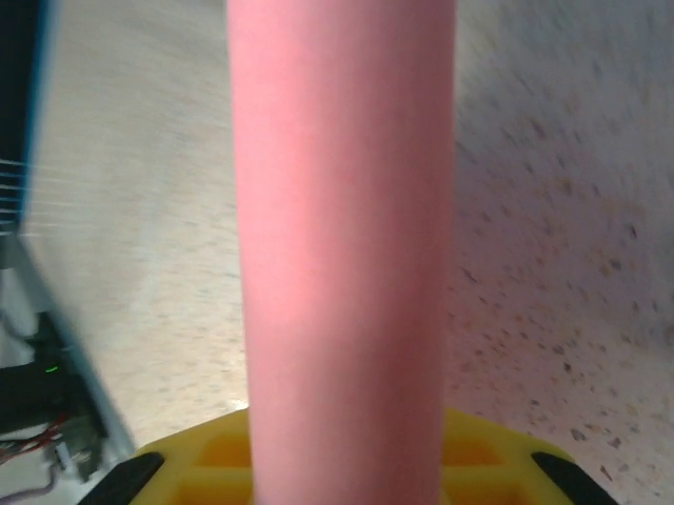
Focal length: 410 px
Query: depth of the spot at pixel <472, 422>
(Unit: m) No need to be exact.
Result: 0.07 m
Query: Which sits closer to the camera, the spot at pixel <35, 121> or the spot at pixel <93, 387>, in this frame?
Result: the spot at pixel <93, 387>
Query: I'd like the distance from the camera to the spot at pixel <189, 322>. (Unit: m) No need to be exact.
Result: 0.28 m
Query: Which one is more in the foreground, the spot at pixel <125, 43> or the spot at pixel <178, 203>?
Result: the spot at pixel <178, 203>
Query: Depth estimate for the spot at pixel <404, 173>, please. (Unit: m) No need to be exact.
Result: 0.04 m
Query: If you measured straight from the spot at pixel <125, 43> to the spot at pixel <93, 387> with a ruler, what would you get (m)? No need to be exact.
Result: 0.31 m
